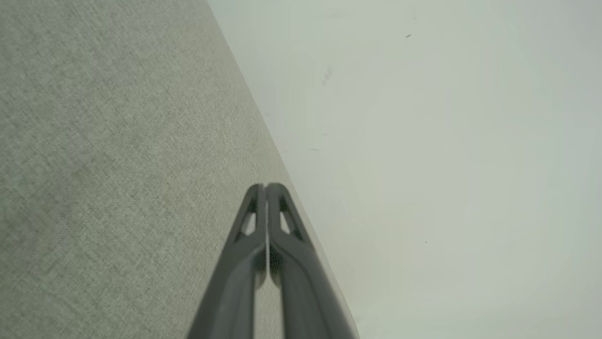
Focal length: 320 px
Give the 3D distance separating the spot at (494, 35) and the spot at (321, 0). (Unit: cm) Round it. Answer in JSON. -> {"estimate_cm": 30}
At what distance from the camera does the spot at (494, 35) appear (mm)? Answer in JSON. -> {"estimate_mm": 568}
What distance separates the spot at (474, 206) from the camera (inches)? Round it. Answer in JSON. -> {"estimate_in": 32}
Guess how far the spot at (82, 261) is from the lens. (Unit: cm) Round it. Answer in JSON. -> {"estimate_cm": 12}
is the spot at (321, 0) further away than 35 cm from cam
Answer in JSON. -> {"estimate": true}
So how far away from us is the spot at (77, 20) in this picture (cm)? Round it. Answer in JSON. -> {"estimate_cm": 14}
